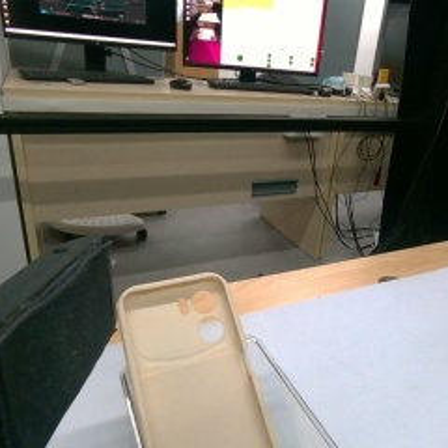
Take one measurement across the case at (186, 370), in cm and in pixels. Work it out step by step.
Physical size ≈ 8.4 cm
Endpoints: (124, 386), (249, 355)
Apparent size = sqrt((249 - 124)^2 + (386 - 355)^2) = 129 px
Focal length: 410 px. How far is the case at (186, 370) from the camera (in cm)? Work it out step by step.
Distance from the camera = focal length * physical size / apparent size = 410 * 8.4 / 129 = 26.7 cm
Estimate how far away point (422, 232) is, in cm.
163.1
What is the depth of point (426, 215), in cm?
159.9
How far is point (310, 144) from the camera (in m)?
1.656
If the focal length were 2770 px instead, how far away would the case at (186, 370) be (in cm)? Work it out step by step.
Distance from the camera = focal length * physical size / apparent size = 2770 * 8.4 / 129 = 180.4 cm
